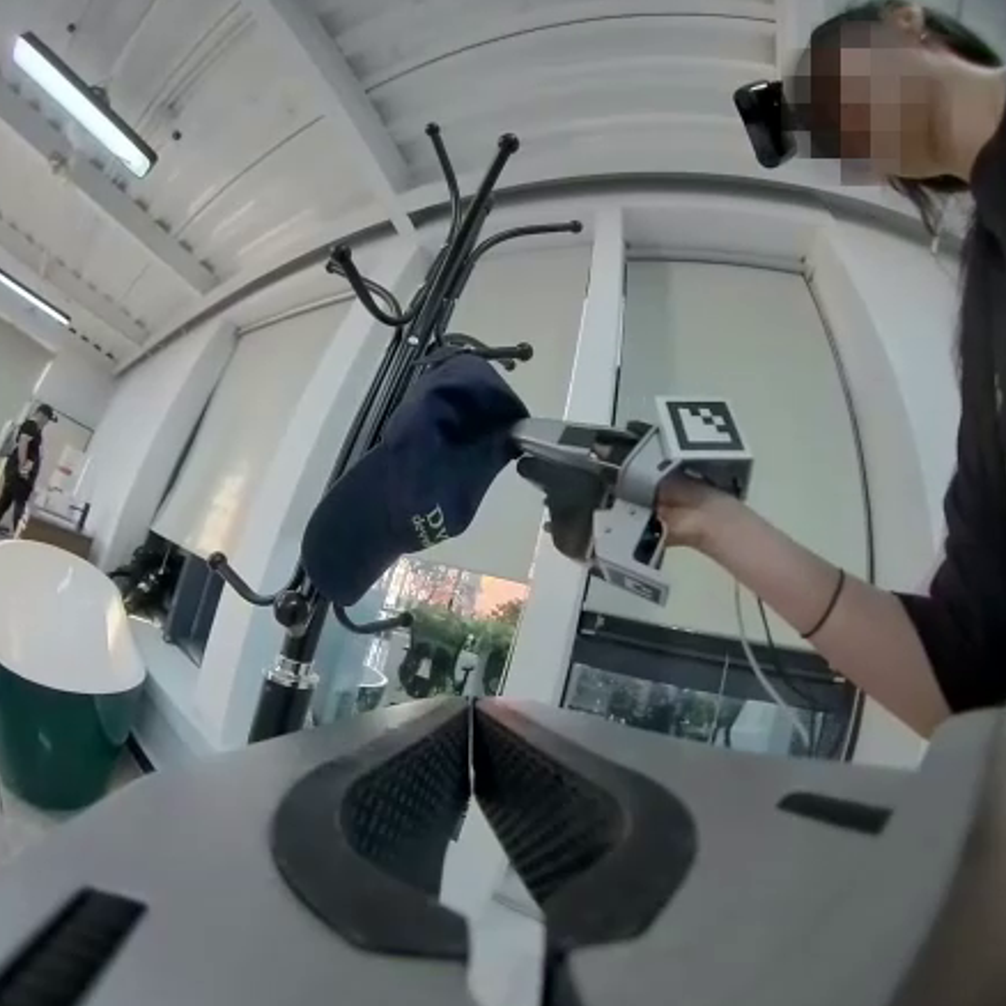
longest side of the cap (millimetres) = 253
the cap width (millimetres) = 107
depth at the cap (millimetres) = 275
